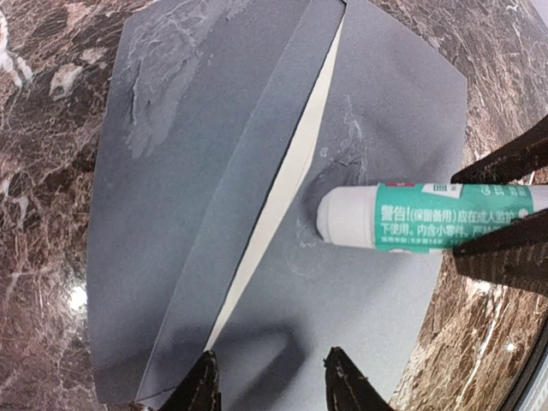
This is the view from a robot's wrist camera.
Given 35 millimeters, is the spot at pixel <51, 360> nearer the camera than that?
No.
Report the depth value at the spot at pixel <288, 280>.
I'd estimate 10.6 centimeters.
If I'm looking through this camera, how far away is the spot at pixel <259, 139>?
The camera is 10.8 centimeters from the spot at pixel <259, 139>.
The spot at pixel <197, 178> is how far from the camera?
I'd say 10.0 centimeters.
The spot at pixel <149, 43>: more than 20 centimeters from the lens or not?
No.
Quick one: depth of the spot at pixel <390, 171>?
Its depth is about 12.3 centimeters.
